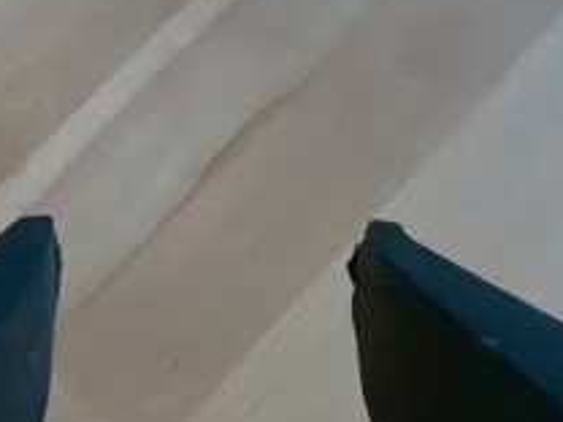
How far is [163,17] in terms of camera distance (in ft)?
0.97

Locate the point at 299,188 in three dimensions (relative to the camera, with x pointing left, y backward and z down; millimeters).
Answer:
(-5, -299, -8)

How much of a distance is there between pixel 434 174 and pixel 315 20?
0.216 ft

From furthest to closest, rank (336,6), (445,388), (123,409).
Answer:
1. (336,6)
2. (123,409)
3. (445,388)

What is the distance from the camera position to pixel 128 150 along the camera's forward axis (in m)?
0.29

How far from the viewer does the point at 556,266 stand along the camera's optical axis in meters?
0.32

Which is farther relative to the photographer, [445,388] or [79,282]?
[79,282]

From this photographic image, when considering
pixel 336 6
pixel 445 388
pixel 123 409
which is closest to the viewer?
pixel 445 388

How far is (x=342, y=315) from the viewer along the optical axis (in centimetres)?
29.9

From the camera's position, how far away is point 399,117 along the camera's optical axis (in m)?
0.31

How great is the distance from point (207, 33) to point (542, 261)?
13.5cm

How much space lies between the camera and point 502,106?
318 mm

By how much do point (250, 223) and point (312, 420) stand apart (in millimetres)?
65

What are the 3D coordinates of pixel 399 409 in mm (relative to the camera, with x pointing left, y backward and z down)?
(-11, -96, 20)

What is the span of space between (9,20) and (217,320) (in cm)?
12.2

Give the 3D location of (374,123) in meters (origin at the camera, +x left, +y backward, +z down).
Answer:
(-0.030, -0.307, -0.030)

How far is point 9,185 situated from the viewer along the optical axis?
278mm

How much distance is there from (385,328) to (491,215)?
0.735 ft

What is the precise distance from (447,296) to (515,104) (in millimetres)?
245

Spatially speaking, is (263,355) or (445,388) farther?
(263,355)

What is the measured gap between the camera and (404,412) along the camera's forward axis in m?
0.09

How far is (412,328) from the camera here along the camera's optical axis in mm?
91
